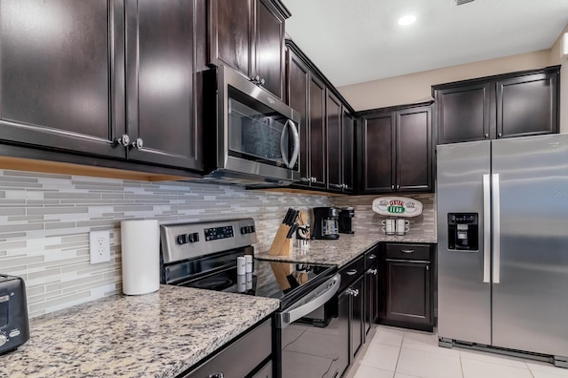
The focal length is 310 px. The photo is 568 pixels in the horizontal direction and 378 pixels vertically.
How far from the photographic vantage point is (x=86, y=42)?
83 centimetres

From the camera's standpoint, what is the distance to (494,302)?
257 cm

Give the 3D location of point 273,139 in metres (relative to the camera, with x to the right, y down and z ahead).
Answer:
(-0.06, -0.25, 1.63)

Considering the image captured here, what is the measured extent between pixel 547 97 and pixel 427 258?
5.69ft

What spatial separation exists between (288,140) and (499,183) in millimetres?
1942

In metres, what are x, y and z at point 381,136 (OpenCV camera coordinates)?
(1.09, -0.59, 3.52)

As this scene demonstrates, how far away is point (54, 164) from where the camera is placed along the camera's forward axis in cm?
89

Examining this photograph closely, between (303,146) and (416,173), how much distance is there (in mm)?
1739

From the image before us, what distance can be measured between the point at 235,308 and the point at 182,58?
2.97ft

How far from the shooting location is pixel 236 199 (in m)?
2.06

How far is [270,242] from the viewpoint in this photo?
2.44 m

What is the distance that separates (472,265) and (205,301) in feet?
8.02

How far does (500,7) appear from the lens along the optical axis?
7.68 ft

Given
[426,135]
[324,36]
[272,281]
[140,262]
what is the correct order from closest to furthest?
[140,262], [272,281], [324,36], [426,135]

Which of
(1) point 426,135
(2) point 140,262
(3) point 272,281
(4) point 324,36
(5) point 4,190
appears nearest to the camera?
(5) point 4,190

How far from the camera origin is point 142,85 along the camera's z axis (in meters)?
0.98

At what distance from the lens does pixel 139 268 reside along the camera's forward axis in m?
1.22

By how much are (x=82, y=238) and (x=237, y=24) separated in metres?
1.10

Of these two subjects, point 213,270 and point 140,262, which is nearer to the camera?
point 140,262

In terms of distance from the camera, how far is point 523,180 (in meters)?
2.49

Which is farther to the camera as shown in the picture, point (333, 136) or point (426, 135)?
point (426, 135)

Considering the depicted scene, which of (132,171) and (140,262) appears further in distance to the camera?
(140,262)

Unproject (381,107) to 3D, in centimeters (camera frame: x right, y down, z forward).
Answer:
(114, -96, 369)
